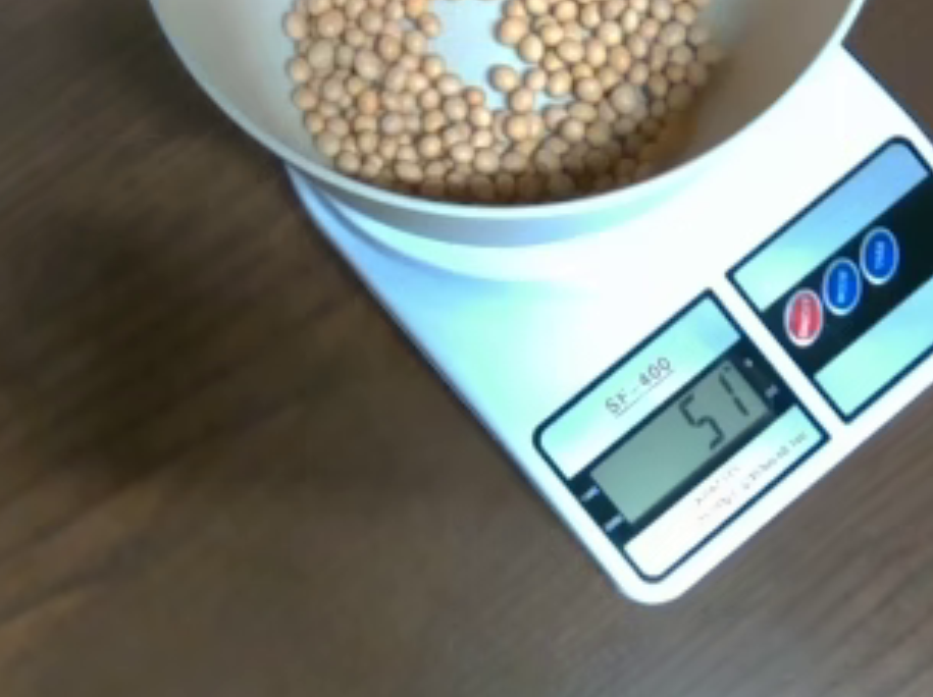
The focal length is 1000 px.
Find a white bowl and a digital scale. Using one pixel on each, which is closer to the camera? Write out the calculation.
White bowl: pixel (781, 32), depth ≈ 24.0 cm
Digital scale: pixel (680, 353), depth ≈ 28.6 cm
Depths: 24.0 < 28.6
Closer: white bowl
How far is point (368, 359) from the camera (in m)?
0.310
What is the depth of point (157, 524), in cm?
30.4
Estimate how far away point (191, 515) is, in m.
0.305
